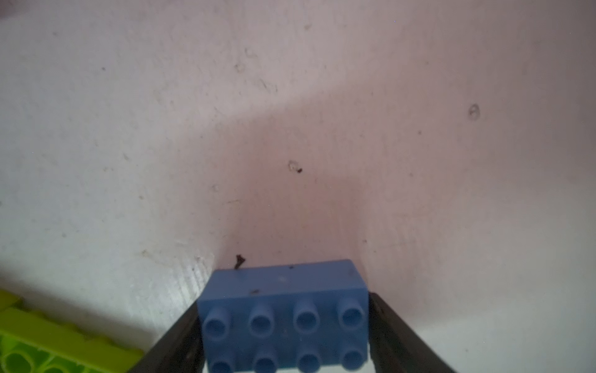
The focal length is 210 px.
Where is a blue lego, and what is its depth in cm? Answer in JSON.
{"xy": [284, 316], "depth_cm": 7.6}
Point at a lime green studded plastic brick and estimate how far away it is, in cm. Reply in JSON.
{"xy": [42, 346], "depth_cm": 8.5}
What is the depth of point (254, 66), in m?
0.082
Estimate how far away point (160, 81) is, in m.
0.082
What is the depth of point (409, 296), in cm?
9.9
